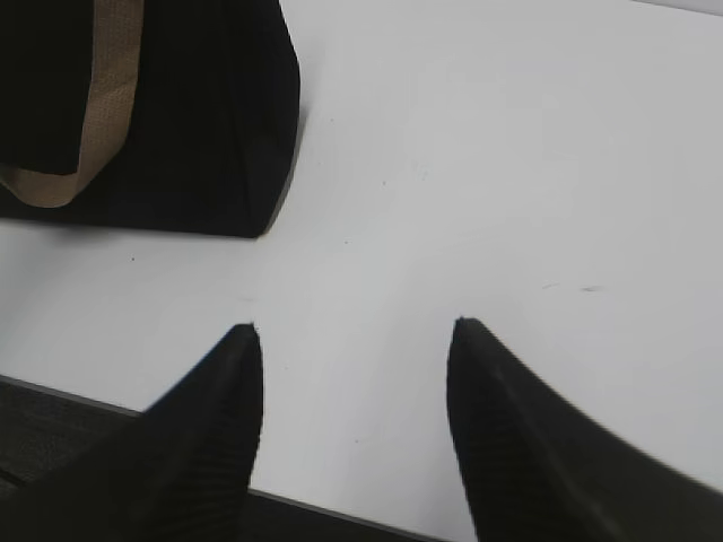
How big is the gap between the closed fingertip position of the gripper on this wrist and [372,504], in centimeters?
20.9

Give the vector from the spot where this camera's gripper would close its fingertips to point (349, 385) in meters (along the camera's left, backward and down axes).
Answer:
(0.008, -0.215, 0.057)

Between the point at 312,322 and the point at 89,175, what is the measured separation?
0.166 meters

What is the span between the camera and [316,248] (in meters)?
0.394

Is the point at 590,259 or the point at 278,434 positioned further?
the point at 590,259

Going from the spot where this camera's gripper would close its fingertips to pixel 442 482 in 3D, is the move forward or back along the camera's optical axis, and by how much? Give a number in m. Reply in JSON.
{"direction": "forward", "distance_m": 0.184}

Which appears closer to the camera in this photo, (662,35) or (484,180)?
(484,180)

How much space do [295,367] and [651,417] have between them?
0.695 ft

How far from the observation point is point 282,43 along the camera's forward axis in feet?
1.287

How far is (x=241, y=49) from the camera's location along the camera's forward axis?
32.6 cm

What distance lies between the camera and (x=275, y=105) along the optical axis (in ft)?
1.275

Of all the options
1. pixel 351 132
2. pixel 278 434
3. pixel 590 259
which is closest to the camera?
pixel 278 434

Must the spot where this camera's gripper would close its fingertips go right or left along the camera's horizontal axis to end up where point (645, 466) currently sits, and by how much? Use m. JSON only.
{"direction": "right", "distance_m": 0.036}

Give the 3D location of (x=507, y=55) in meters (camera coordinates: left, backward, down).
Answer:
(-0.133, -0.515, -0.180)

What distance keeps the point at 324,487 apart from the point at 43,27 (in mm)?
294

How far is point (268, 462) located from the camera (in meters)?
0.311

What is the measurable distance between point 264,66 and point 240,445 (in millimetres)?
311

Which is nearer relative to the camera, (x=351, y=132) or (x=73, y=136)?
(x=73, y=136)

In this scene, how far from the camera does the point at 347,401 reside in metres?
0.331

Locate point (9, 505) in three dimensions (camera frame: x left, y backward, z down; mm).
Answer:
(39, -61, 28)

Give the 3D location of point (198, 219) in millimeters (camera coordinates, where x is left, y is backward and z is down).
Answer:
(114, -382, -21)

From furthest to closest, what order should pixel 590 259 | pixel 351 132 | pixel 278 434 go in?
pixel 351 132, pixel 590 259, pixel 278 434

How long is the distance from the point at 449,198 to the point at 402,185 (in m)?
0.037

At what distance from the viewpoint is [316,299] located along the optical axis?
1.214ft

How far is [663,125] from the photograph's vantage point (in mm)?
463

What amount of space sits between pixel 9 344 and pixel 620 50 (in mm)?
548

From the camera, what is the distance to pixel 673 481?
6.6 cm
